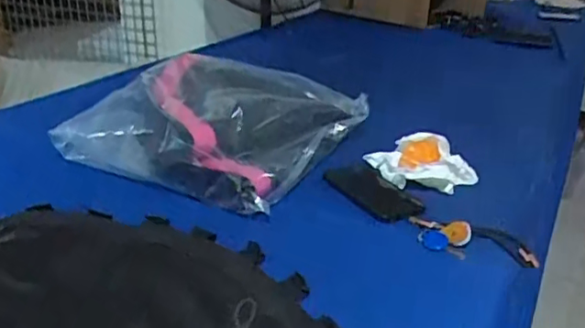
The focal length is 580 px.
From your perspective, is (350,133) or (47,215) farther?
(350,133)

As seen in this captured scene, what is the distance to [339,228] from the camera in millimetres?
757

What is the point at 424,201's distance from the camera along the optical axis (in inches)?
34.87

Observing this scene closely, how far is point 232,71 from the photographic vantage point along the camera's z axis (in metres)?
1.02

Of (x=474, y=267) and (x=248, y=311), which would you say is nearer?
(x=248, y=311)

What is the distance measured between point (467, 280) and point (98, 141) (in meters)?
0.57

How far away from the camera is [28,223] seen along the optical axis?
73.6cm

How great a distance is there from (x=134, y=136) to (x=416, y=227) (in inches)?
16.74

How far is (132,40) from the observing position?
7.661ft

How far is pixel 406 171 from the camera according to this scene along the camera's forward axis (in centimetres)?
86.1

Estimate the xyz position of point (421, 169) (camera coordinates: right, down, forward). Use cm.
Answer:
(18.8, 0.7, 85.4)

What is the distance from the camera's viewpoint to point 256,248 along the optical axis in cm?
72.0

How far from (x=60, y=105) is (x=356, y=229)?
1.759 ft

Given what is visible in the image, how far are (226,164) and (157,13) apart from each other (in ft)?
5.20

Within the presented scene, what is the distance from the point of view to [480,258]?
27.82 inches

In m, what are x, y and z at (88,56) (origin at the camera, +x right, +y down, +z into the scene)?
(-0.849, -0.448, 2.429)

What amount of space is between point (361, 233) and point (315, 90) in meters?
0.41

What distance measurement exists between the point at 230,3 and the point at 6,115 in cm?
113.2

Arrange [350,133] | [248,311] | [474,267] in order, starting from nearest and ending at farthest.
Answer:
[248,311], [474,267], [350,133]

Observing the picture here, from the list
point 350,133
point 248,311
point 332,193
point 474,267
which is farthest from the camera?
point 350,133

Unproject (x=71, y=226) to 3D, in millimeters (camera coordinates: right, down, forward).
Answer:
(-280, 80, 740)

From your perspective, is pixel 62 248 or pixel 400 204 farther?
pixel 400 204

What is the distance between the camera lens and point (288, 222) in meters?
0.78
